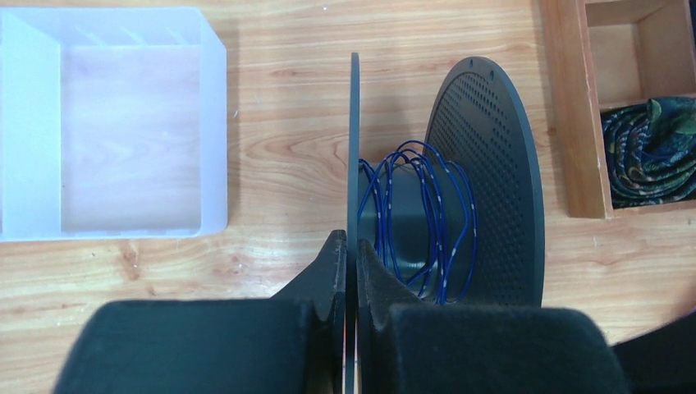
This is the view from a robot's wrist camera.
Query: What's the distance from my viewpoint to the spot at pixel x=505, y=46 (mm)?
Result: The camera is 325 mm from the spot at pixel x=505, y=46.
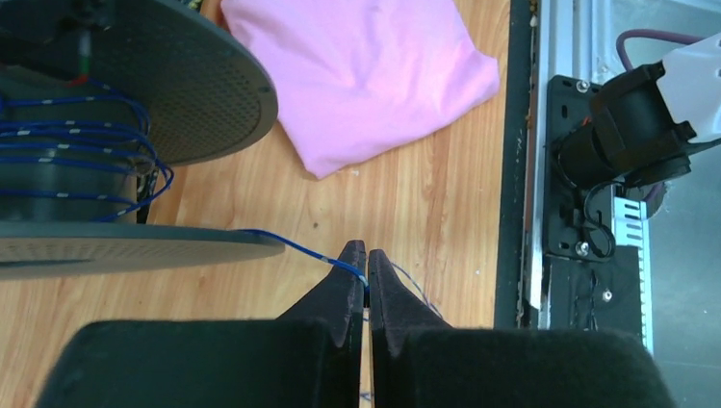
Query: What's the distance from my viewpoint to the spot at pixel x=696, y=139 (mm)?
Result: The camera is 270 mm from the spot at pixel x=696, y=139.
